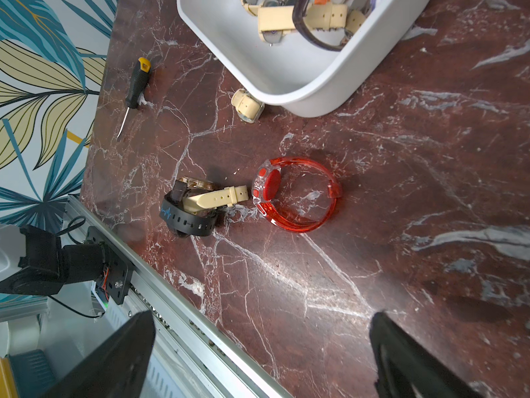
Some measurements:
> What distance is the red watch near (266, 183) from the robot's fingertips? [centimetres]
12.4 cm.
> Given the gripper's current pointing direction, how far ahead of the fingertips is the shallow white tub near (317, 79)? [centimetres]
10.0 cm.
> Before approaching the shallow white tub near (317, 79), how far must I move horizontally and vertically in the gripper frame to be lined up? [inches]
1.5 in right, 3.4 in up.
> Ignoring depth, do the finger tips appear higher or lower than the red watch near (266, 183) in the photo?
Lower.
